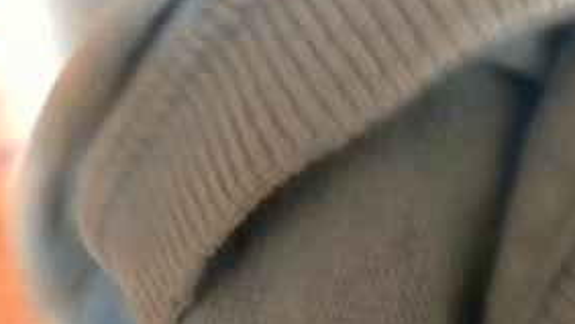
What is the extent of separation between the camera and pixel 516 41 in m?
0.063

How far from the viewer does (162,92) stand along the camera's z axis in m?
0.071

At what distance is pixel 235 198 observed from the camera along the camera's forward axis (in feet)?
0.225

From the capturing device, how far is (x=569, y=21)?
0.061 meters

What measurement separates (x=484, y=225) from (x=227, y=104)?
0.096ft

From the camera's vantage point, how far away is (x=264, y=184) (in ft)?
0.222

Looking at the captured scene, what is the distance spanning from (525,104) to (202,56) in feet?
0.111

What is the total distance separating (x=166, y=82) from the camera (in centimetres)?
7.1

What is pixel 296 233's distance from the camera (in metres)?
0.070

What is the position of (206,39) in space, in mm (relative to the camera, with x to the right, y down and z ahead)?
(-8, -13, 69)

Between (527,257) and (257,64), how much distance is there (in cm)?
3.3

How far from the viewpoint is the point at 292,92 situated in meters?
0.066

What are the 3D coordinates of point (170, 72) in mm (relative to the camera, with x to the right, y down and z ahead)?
(-12, -9, 71)

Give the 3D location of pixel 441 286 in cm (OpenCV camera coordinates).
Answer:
(1.6, 1.3, 6.6)

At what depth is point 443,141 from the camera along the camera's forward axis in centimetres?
6.7
